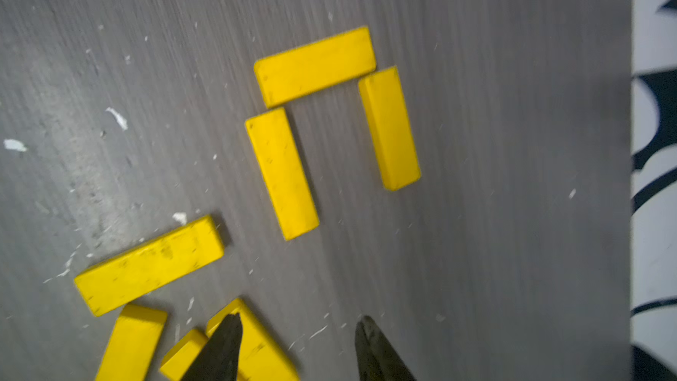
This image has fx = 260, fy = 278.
Would the gripper still be short of the yellow building block located at (313, 67) after advancing 10 centimetres in the direction it points? (yes/no) -> yes
Measured only along the gripper's pointing direction, how far away from the fingertips is the yellow bar located at (267, 127)? -> 11.4 centimetres
Operator question: is the yellow bar located at (267, 127) to the gripper's left in this view? (yes/no) -> yes
